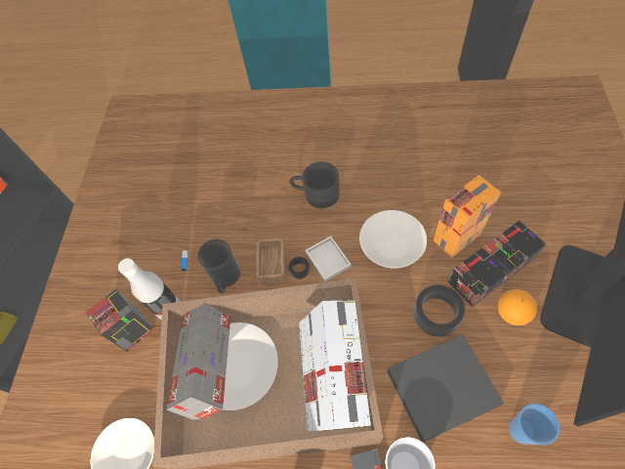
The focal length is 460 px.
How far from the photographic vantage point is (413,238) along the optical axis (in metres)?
1.09

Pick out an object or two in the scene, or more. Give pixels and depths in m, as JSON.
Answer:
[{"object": "box", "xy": [200, 363], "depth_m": 0.839}]

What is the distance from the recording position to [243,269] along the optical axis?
3.595 feet

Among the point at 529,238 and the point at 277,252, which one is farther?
the point at 277,252

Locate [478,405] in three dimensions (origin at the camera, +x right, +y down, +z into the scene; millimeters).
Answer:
(315, 326, 866)

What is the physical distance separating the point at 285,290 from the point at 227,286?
208 millimetres

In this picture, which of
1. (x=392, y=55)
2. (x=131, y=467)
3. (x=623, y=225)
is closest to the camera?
(x=131, y=467)

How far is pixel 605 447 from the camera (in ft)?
2.79

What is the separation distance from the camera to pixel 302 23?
1638 mm

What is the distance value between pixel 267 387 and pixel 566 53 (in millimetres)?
2387

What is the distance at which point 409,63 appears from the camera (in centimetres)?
243.9

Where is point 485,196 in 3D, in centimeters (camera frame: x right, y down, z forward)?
(35.6, -7.7, 93.5)

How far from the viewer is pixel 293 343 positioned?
3.256ft

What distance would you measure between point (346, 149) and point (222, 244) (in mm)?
450

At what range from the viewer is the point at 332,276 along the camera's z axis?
3.472 feet

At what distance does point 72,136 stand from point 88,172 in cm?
129.2

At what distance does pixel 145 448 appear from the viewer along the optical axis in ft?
2.98

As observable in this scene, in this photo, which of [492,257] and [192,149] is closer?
[492,257]
